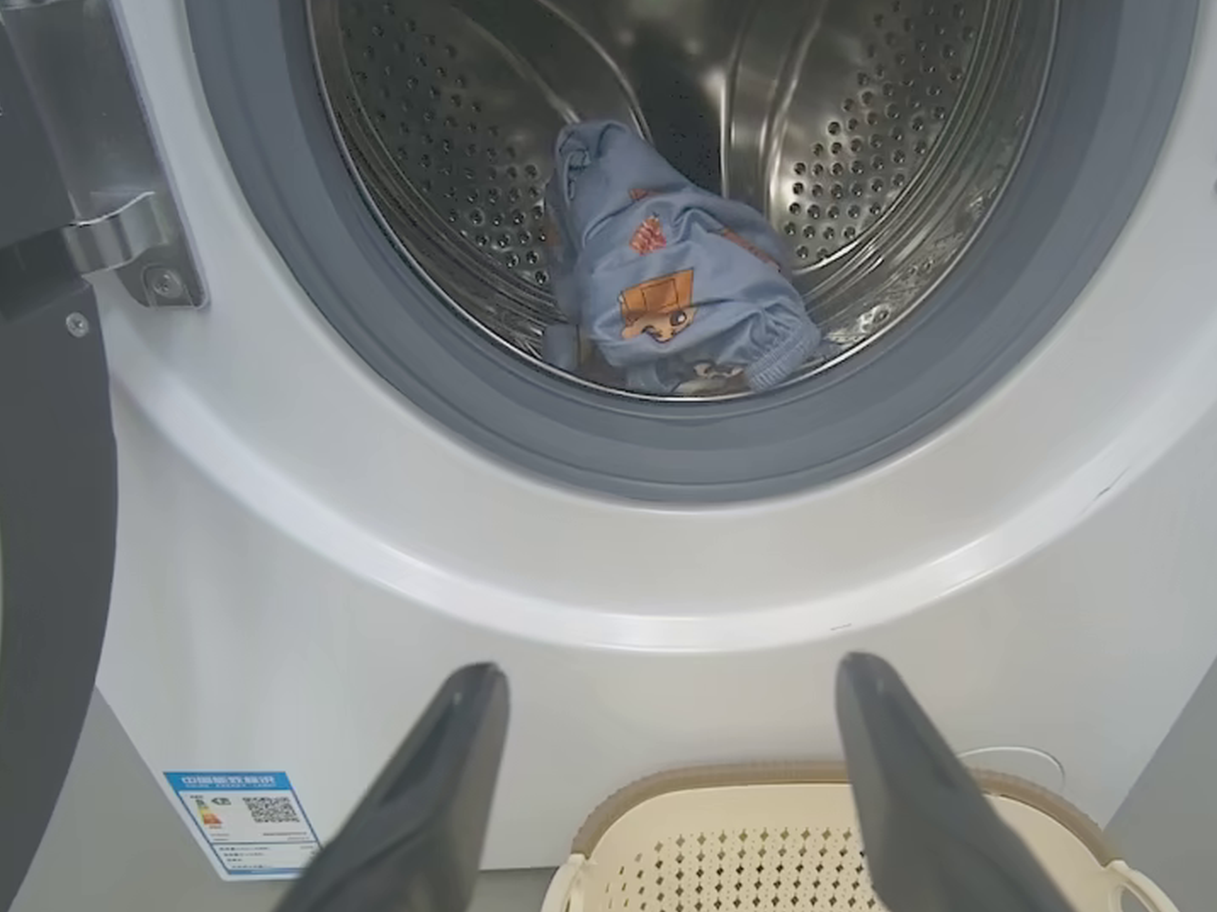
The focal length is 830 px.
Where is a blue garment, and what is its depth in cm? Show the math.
Location: (682, 303)
Edge pixels: (546, 202), (797, 368)
Apparent size = √((797 - 546)² + (368 - 202)²) = 301 px
True size ≈ 14.5 cm
Depth = focal length × true size / apparent size = 830 × 14.5 / 301 = 40.0 cm
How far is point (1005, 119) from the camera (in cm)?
32.1
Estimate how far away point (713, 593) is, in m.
0.39
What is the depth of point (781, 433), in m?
0.35
